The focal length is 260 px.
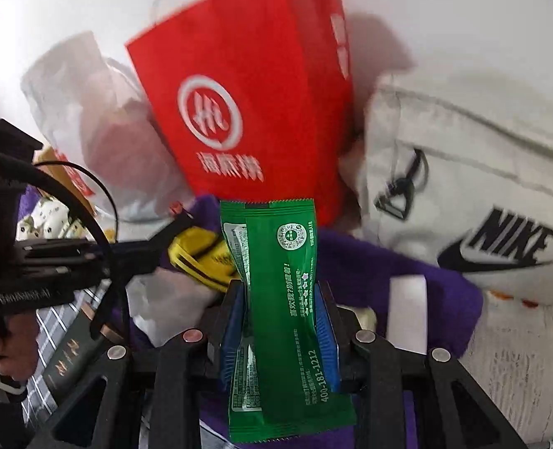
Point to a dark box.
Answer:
[71, 360]

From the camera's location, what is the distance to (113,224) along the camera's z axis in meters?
0.415

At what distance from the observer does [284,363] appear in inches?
4.00

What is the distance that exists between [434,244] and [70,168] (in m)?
0.481

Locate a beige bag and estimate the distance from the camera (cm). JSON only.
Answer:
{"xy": [481, 190], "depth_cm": 15.4}

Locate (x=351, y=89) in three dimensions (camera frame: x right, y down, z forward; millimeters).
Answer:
(81, -146, 241)

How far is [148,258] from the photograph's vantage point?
6.14 inches

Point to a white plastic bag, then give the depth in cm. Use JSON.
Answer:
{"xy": [79, 119], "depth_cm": 24.4}

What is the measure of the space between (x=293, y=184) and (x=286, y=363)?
7.24 inches

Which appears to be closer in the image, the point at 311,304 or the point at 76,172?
the point at 311,304

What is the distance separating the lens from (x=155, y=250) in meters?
0.160

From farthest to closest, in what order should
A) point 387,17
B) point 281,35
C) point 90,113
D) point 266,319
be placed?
point 90,113 > point 387,17 > point 281,35 > point 266,319

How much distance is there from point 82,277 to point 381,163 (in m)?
0.246

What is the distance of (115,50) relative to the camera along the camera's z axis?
1.119 feet

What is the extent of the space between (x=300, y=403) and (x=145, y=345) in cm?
18.3

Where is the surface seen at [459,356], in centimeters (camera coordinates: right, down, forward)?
(14.3, 10.4, 14.2)

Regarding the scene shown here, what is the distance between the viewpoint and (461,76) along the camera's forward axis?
15.7cm

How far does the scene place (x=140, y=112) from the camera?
35.4 centimetres

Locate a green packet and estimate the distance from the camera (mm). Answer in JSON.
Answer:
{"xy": [286, 314], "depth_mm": 114}

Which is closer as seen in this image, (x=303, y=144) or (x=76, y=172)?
(x=303, y=144)

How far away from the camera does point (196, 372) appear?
0.065 meters

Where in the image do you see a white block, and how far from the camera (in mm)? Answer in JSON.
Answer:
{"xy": [407, 314], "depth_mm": 160}
